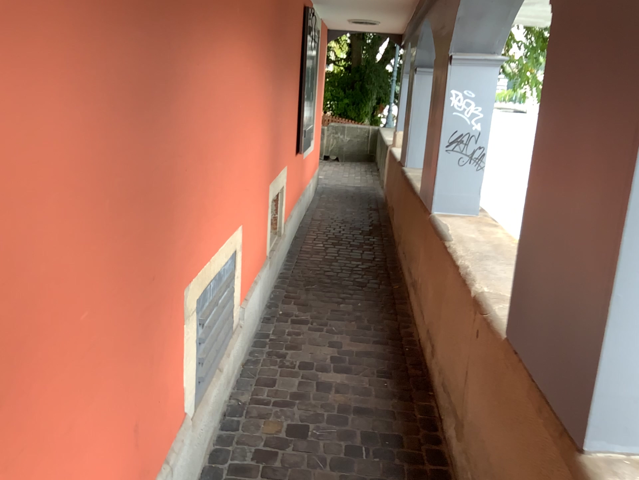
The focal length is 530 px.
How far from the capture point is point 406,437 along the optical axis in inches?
90.6

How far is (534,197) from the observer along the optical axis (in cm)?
143

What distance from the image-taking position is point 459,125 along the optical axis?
315cm

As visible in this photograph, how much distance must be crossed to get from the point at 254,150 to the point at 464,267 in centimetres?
126

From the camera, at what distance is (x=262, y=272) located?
3795mm

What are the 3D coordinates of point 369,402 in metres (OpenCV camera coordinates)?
(0.26, 0.77, 2.53)

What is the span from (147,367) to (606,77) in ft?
4.18

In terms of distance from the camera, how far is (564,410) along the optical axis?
1.20 m

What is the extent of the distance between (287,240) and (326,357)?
215cm

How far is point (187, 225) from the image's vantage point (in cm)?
169

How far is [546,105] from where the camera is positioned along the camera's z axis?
4.57 ft

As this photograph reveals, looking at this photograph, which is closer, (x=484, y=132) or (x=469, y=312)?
(x=469, y=312)

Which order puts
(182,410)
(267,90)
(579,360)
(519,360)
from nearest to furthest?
(579,360) → (519,360) → (182,410) → (267,90)

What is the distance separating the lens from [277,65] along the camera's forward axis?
132 inches

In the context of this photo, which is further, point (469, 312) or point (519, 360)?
point (469, 312)

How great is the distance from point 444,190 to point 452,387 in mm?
1404

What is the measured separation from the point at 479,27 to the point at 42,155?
2.64 m

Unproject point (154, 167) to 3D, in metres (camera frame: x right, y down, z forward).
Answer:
(-0.41, -0.19, 1.36)

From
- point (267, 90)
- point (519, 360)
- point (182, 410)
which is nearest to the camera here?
point (519, 360)

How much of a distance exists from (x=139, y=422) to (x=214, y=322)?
0.82m

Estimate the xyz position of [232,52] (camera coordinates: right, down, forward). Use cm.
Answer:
(-32, -73, 208)

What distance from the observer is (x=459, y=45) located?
301 centimetres
